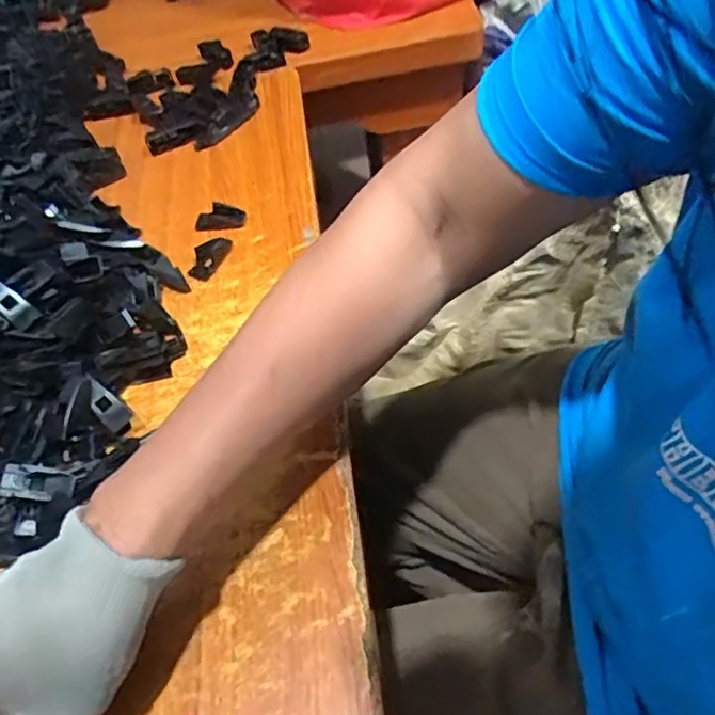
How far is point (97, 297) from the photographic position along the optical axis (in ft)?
1.506

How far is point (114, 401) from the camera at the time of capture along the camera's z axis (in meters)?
0.408

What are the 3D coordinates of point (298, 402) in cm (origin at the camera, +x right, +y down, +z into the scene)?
(-2.9, 2.2, 31.1)

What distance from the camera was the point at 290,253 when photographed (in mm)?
506

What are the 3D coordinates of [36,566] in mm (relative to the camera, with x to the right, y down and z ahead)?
(-138, 89, 274)

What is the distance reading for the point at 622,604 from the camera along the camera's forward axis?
0.350 metres

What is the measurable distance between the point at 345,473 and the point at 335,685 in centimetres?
11.4

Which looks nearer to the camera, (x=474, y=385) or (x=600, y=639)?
(x=600, y=639)

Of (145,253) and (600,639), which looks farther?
(145,253)

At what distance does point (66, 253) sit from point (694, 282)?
0.419 m

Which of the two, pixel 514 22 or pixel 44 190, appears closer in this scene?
pixel 44 190

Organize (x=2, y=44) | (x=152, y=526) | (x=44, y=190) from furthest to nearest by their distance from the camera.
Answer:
(x=2, y=44) → (x=44, y=190) → (x=152, y=526)

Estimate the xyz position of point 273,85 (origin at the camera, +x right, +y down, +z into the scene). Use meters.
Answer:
(-0.086, -0.279, 0.657)

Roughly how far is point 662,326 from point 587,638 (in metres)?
0.199

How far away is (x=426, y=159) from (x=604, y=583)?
25.7 cm

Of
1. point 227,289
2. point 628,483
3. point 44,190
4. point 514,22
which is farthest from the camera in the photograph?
point 514,22

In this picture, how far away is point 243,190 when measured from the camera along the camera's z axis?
21.96 inches

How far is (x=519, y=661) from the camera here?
0.388 meters

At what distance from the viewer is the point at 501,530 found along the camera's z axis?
1.638ft

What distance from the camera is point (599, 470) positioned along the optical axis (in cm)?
39.6

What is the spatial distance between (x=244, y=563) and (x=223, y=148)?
1.304 feet

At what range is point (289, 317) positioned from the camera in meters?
0.321

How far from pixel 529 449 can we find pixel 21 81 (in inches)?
24.82
